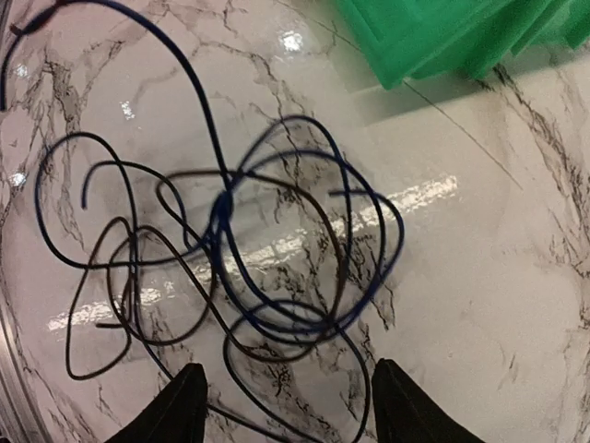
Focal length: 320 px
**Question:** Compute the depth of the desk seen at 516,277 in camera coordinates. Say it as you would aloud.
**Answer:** Four inches.

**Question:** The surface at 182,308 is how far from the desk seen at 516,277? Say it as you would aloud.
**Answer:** Six inches.

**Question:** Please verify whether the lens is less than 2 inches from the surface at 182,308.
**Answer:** No.

